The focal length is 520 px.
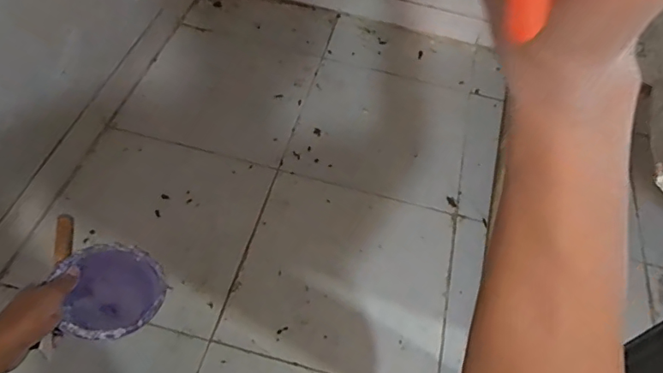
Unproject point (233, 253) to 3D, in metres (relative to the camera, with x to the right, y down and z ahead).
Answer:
(-0.190, 0.130, 1.003)

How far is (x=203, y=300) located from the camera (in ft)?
3.076

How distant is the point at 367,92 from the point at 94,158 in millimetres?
650

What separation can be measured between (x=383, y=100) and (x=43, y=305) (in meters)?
0.926

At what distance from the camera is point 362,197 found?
3.655 feet

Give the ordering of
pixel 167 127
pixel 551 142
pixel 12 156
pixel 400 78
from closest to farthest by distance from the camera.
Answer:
pixel 551 142
pixel 12 156
pixel 167 127
pixel 400 78

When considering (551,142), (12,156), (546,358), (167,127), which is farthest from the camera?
(167,127)

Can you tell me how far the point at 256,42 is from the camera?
1.382m

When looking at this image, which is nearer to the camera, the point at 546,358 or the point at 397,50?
the point at 546,358

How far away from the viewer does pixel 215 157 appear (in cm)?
115.0

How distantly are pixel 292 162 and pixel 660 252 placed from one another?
0.823 meters

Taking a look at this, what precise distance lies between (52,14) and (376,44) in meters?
0.811

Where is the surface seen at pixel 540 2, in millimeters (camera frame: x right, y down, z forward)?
(64, -56, 158)

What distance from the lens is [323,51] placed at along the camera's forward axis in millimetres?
1397

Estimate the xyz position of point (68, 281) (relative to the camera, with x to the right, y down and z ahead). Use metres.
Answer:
(-0.306, 0.110, 0.604)

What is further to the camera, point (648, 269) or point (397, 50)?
point (397, 50)

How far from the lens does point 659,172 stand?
1.358ft

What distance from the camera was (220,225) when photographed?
1042 millimetres

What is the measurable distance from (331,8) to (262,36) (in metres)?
0.251

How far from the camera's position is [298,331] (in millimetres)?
924

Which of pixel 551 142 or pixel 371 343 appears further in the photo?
pixel 371 343

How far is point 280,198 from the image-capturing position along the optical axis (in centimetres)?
109.5

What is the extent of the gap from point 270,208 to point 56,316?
57.2 centimetres
